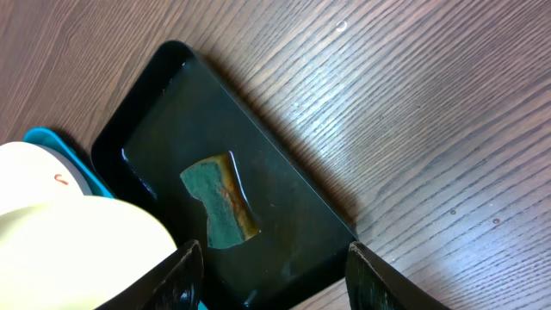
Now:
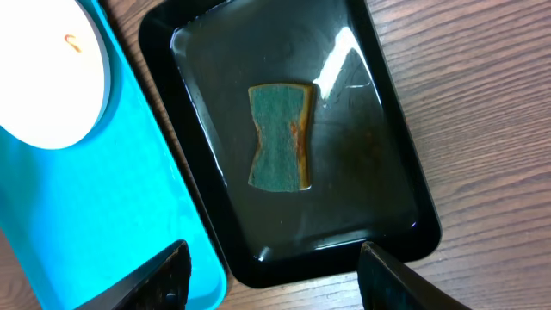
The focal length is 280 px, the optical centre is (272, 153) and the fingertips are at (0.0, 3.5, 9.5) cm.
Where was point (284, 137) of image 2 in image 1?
[217, 202]
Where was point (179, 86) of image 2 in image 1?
[138, 186]
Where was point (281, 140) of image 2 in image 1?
[215, 205]
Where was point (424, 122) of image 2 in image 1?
[324, 148]
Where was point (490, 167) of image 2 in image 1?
[393, 166]
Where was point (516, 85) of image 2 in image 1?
[378, 94]
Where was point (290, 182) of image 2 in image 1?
[237, 235]
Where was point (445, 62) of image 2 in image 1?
[315, 96]
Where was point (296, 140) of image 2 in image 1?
[230, 200]
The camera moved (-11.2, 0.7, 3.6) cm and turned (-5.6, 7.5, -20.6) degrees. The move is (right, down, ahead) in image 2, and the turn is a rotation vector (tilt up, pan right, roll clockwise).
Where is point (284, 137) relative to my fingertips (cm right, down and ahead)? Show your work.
Same point in image 1: (217, 202)
Lens distortion: small
With the camera's turn undone = (217, 202) rotated by (5.6, -7.5, 20.6) degrees = (170, 146)
Disparity in x = 170 - 284 = -114 px
Pixels from centre = 170 - 272 = -102 px
Depth = (focal length × move right - pixels from centre × move ahead) / disparity = (280 × (-11.2) - (-102) × 3.6) / (-114) = (-3136 - (-367.2)) / (-114) = -2768.8 / (-114) = 24.3 cm
Right of the camera = (x - centre x) × depth / focal length = (284 - 272) × 24.3 / 280 = 1.0 cm
Down from the camera = (y - centre y) × depth / focal length = (137 - 153) × 24.3 / 280 = -1.4 cm
Offset = (right, down, depth) - fingertips = (1.0, -1.4, 24.3) - (0.0, 3.5, 9.5) = (1.0, -4.9, 14.8) cm
Is that point where the fingertips would close? no
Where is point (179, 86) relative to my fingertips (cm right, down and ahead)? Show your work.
Same point in image 1: (138, 186)
Lens distortion: small
With the camera's turn undone = (138, 186) rotated by (5.6, -7.5, 20.6) degrees = (92, 101)
Disparity in x = 92 - 179 = -87 px
Pixels from centre = 92 - 272 = -180 px
Depth = (focal length × move right - pixels from centre × move ahead) / disparity = (280 × (-11.2) - (-180) × 3.6) / (-87) = (-3136 - (-648)) / (-87) = -2488 / (-87) = 28.6 cm
Right of the camera = (x - centre x) × depth / focal length = (179 - 272) × 28.6 / 280 = -9.5 cm
Down from the camera = (y - centre y) × depth / focal length = (86 - 153) × 28.6 / 280 = -6.8 cm
Offset = (right, down, depth) - fingertips = (-9.5, -6.8, 28.6) - (0.0, 3.5, 9.5) = (-9.5, -10.3, 19.1) cm
Is that point where the fingertips would close? no
